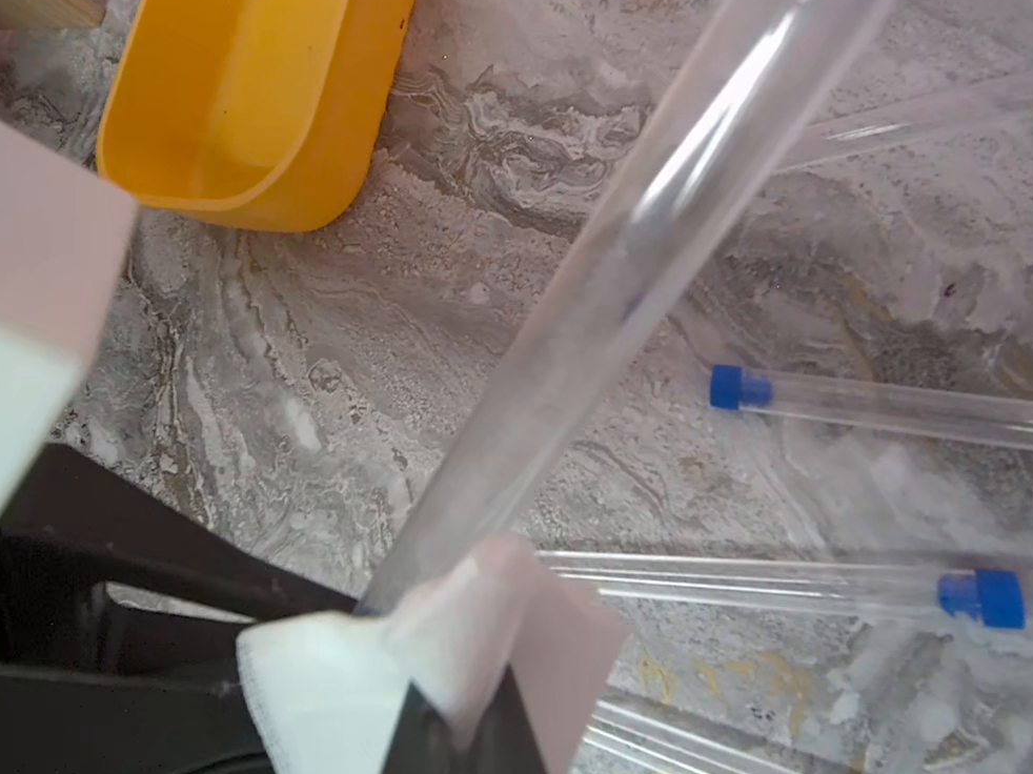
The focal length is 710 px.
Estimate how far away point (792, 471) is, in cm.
25.9
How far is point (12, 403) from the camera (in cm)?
6.8
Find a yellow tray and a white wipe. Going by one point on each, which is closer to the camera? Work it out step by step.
Yellow tray: at (271, 21), depth ≈ 46.5 cm
White wipe: at (327, 670), depth ≈ 11.4 cm
Compare the depths: 11.4 < 46.5
Answer: white wipe
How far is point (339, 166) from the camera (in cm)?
36.2
